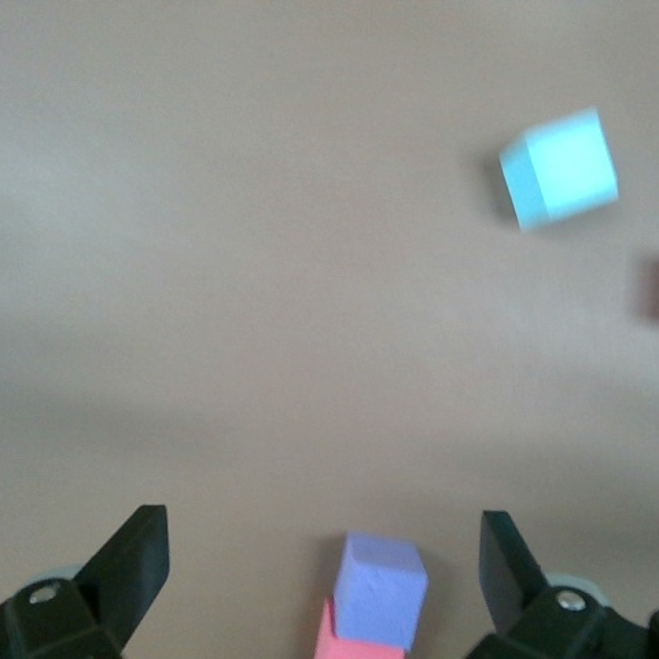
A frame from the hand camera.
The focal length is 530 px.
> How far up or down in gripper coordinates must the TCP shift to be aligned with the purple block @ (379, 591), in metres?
In the gripper's own frame, the vertical correction needed to align with the purple block @ (379, 591) is 0.151 m down.
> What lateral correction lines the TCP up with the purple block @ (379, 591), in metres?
The arm's lateral step to align the jaws with the purple block @ (379, 591) is 0.026 m right.
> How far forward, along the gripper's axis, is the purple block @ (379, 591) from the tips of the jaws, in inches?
Only counting the approach direction, the purple block @ (379, 591) is forward of the fingertip plane by 8.8 in.
